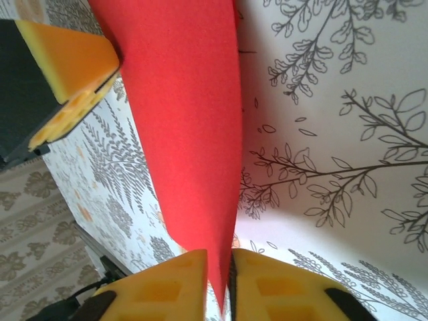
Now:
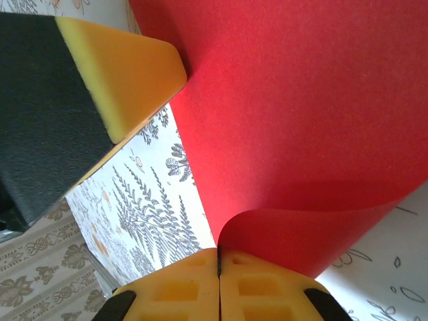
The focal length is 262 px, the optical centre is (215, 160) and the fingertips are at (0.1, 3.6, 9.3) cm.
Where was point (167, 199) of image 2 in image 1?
[120, 127]
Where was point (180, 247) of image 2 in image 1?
[137, 175]
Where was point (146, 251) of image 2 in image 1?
[117, 195]
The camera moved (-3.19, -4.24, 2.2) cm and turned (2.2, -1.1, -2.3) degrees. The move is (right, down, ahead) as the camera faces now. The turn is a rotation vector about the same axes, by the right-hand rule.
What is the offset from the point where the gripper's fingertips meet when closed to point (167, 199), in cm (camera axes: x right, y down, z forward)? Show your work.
Match in image 1: (120, 127)
Lens distortion: small
Without the rotation = (120, 127) rotated by (-2.2, 1.1, 2.3) degrees = (127, 134)
Disparity in y = 134 - 199 = -65 px
Pixels from centre = 134 - 160 = -26 px
Depth = (focal length × move down - pixels from centre × move ahead) / disparity = (262 × (-4.24) - (-26) × 2.2) / (-65) = (-1110.88 - (-57.2)) / (-65) = -1053.68 / (-65) = 16.2 cm
Right of the camera = (x - centre x) × depth / focal length = (167 - 215) × 16.2 / 262 = -3.0 cm
Down from the camera = (y - centre y) × depth / focal length = (199 - 160) × 16.2 / 262 = 2.4 cm
Offset = (right, down, depth) - fingertips = (-3.0, 2.4, 16.2) - (0.1, 3.6, 9.3) = (-3.1, -1.2, 6.9) cm
Is that point where the fingertips would close? no
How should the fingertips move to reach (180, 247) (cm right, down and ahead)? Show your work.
Match in image 1: (137, 175)
Lens distortion: small
Without the rotation = (137, 175) rotated by (-2.2, 1.1, 2.3) degrees = (142, 182)
Disparity in y = 182 - 247 = -65 px
Pixels from centre = 182 - 160 = 22 px
Depth = (focal length × move down - pixels from centre × move ahead) / disparity = (262 × (-4.24) - 22 × 2.2) / (-65) = (-1110.88 - 48.4) / (-65) = -1159.28 / (-65) = 17.8 cm
Right of the camera = (x - centre x) × depth / focal length = (180 - 215) × 17.8 / 262 = -2.4 cm
Down from the camera = (y - centre y) × depth / focal length = (247 - 160) × 17.8 / 262 = 5.9 cm
Offset = (right, down, depth) - fingertips = (-2.4, 5.9, 17.8) - (0.1, 3.6, 9.3) = (-2.5, 2.3, 8.5) cm
Is that point where the fingertips would close? no
